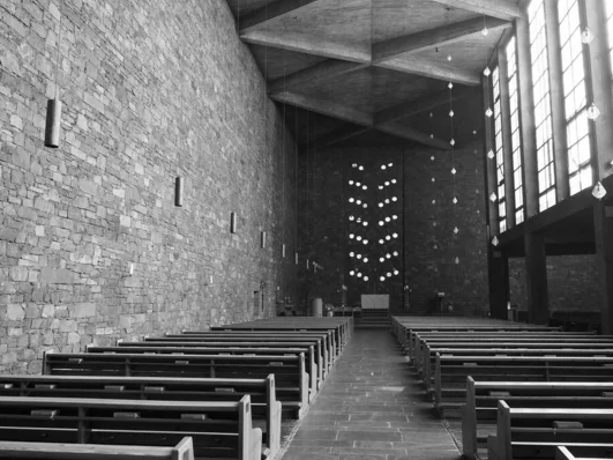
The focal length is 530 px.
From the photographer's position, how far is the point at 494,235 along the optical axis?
1563cm

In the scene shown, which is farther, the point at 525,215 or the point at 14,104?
the point at 525,215

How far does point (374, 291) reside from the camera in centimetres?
2129

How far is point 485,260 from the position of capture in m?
21.1

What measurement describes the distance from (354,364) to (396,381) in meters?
1.76

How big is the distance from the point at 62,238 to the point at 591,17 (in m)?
8.77

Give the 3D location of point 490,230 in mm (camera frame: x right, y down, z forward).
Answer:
(5448, 18, 15702)

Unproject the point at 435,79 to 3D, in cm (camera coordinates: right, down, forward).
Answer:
(411, -478, 1688)

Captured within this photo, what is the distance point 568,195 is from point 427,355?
6.48 metres

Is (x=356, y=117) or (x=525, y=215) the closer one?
(x=525, y=215)

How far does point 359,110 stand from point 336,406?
15.3m

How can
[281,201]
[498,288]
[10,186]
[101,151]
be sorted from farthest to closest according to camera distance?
[281,201] > [498,288] > [101,151] > [10,186]

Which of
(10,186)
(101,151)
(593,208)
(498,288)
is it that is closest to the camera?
(10,186)

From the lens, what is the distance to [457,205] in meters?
21.6

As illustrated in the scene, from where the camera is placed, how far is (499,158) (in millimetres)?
15507

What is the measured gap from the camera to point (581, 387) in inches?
122

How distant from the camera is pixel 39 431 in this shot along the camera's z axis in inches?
107

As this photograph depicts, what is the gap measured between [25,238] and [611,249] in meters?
7.99

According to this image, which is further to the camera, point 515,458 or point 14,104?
point 14,104

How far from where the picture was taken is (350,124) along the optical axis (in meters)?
20.7

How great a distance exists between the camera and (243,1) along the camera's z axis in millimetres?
12211

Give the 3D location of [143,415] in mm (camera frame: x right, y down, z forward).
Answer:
(-929, 1058, 3068)

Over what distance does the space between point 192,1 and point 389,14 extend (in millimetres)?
5017
